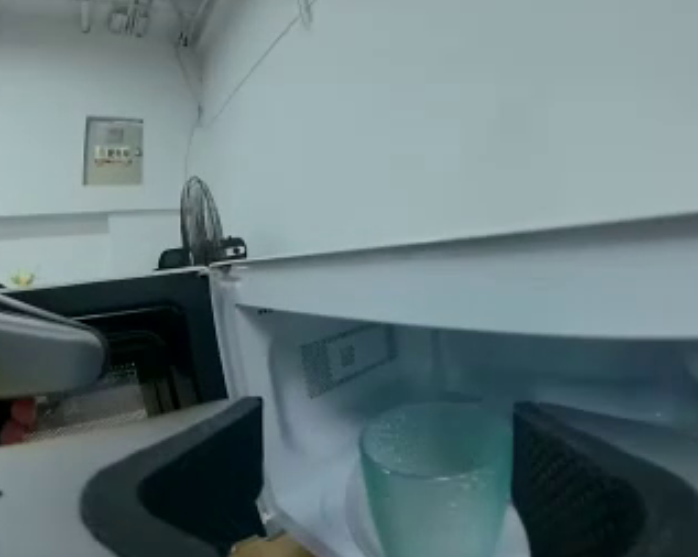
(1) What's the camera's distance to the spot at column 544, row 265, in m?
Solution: 0.08 m.
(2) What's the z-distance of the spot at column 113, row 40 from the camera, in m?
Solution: 1.96 m.
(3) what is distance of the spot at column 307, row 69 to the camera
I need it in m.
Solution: 1.20 m.
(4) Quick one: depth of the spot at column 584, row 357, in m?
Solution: 0.30 m.
